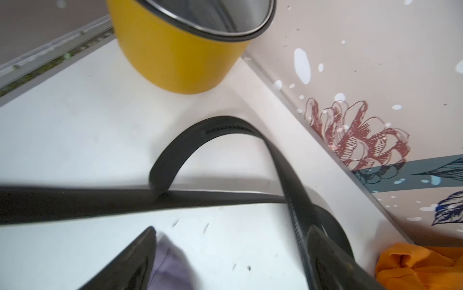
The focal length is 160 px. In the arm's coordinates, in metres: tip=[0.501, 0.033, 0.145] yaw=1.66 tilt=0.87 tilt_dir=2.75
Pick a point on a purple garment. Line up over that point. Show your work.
Purple garment: at (169, 277)
Where the gripper would land: (182, 211)
Error right in the image ≈ -0.013 m
Error up in the image ≈ -0.057 m
Image right, in the arm's axes = (cos(yaw), sin(yaw)) = (cos(1.66), sin(1.66)) = (-0.089, 0.996)
Image up, in the arm's axes = (-sin(yaw), cos(yaw)) = (-0.996, -0.089)
Move = error right * image right + error up * image up = -0.013 * (-0.089, 0.996) + (-0.057) * (-0.996, -0.089) = (0.058, -0.008) m
Target = tip + move = (0.501, 0.033) + (0.058, -0.008) = (0.559, 0.025) m
Length of the move = sqrt(0.058^2 + (-0.008)^2) = 0.059 m
Lined up before moving (within 0.02 m)? 0.059 >= 0.02, so no
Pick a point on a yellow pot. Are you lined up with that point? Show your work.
Yellow pot: at (184, 40)
Where the gripper would land: (182, 211)
Error right in the image ≈ -0.032 m
Error up in the image ≈ 0.136 m
Image right, in the arm's axes = (cos(yaw), sin(yaw)) = (cos(1.66), sin(1.66)) = (-0.089, 0.996)
Image up, in the arm's axes = (-sin(yaw), cos(yaw)) = (-0.996, -0.089)
Move = error right * image right + error up * image up = -0.032 * (-0.089, 0.996) + 0.136 * (-0.996, -0.089) = (-0.133, -0.044) m
Target = tip + move = (0.501, 0.033) + (-0.133, -0.044) = (0.368, -0.011) m
Length of the move = sqrt((-0.133)^2 + (-0.044)^2) = 0.140 m
Lined up (within 0.02 m)? 0.140 >= 0.02, so no
